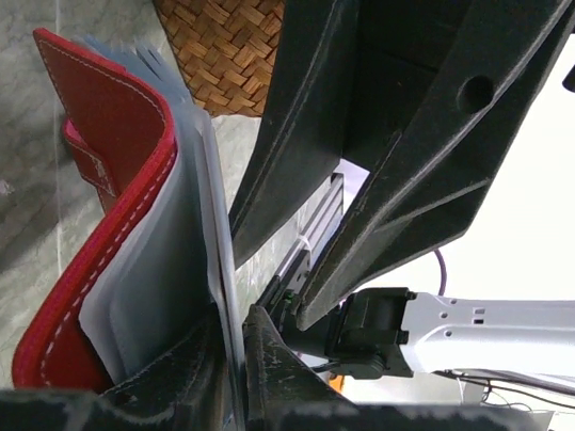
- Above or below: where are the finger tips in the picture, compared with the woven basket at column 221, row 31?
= below
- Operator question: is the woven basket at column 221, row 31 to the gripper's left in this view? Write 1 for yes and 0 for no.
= 1
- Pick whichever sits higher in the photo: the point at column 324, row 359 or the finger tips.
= the finger tips
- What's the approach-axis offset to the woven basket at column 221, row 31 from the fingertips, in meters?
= 0.17
